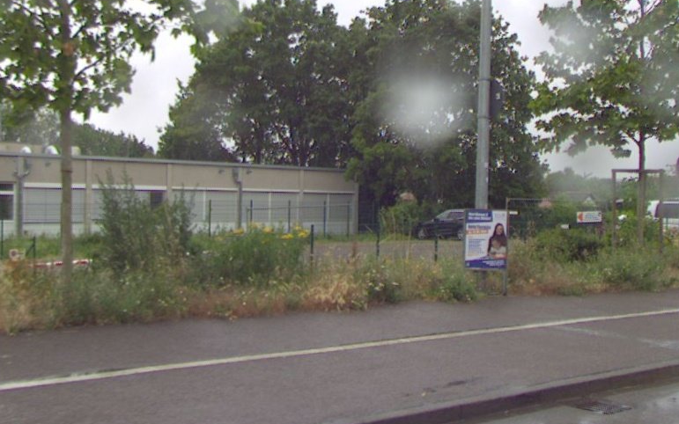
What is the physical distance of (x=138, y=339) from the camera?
320 inches

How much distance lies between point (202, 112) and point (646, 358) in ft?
198

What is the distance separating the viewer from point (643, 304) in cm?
1279

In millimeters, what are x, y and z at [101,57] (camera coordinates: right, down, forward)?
(-2719, -1702, 9826)

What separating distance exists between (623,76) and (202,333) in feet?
37.5

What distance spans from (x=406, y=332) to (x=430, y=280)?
3.37m

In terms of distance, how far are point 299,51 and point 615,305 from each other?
53909mm

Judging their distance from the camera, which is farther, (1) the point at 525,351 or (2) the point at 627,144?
(2) the point at 627,144

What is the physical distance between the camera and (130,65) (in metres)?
10.4

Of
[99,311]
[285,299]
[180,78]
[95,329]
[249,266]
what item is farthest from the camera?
[180,78]

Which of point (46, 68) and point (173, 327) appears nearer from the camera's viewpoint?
point (173, 327)

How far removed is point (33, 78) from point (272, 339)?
4079 mm

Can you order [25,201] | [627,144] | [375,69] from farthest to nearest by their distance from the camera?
1. [375,69]
2. [25,201]
3. [627,144]

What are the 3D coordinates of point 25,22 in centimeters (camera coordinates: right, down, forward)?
(-325, -189, 885)

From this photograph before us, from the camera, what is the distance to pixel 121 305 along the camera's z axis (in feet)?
30.3

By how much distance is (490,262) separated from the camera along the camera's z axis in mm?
13304

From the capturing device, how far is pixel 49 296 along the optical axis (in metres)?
8.99

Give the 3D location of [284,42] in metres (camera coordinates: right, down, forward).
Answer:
(-3.88, -11.32, 60.50)

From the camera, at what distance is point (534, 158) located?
2122 inches

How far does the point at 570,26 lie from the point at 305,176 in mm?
35878

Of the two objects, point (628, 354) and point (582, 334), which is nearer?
point (628, 354)

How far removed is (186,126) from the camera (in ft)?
215

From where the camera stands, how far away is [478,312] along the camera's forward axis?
11.1m
